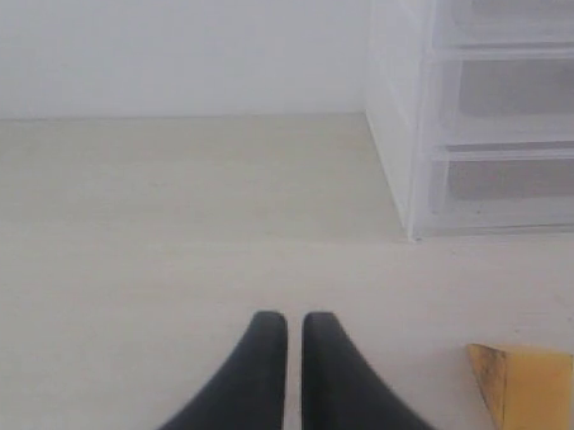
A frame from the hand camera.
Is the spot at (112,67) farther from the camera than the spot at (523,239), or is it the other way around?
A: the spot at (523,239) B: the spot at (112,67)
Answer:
B
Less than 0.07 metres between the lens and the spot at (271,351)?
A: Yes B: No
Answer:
B
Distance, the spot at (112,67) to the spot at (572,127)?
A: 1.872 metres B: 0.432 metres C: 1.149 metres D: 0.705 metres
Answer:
B
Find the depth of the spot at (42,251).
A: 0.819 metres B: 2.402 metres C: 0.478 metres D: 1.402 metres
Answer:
C
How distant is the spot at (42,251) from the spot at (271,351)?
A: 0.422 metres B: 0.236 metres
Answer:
A
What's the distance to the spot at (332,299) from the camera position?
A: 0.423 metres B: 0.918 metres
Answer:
A
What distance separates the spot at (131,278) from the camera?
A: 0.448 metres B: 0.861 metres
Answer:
A
